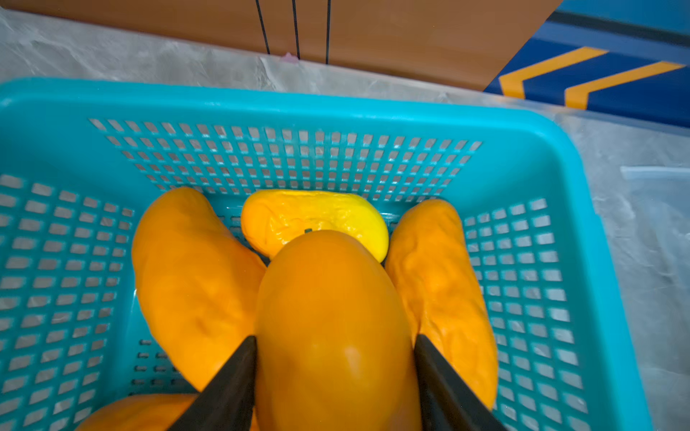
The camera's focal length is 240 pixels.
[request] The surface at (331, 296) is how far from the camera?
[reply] about 8.2 centimeters
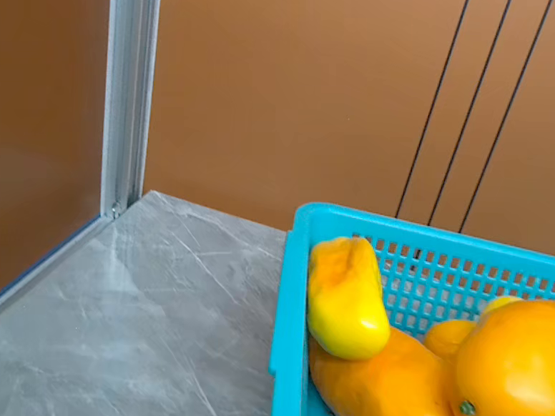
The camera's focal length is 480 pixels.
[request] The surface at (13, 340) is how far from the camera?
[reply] about 34.7 centimeters
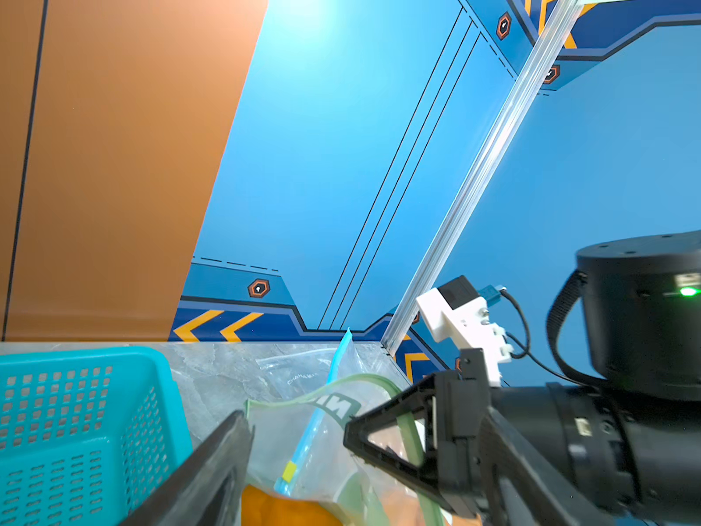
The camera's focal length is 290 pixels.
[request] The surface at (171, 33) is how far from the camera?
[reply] about 37.9 centimeters
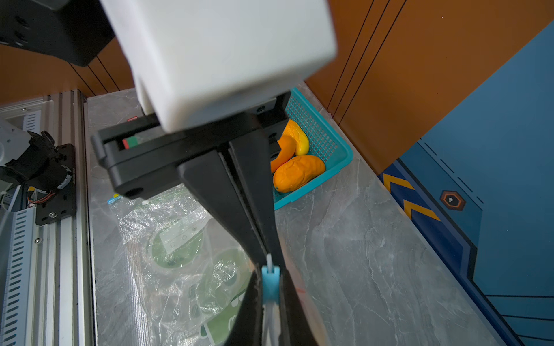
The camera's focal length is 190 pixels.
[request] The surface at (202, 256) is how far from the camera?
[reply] about 42.4 centimeters
